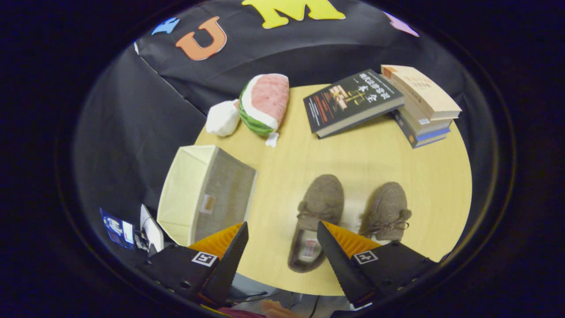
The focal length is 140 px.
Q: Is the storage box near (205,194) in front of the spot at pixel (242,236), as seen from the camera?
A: no
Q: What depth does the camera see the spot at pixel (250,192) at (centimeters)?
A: Close to 37.2 cm.
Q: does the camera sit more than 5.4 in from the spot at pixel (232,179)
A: yes
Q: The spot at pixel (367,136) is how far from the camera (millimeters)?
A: Estimated at 328 mm.
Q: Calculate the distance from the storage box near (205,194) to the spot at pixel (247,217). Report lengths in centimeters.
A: My estimate is 14.8 cm.
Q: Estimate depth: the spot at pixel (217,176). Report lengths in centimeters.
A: It's 27.3 cm away.
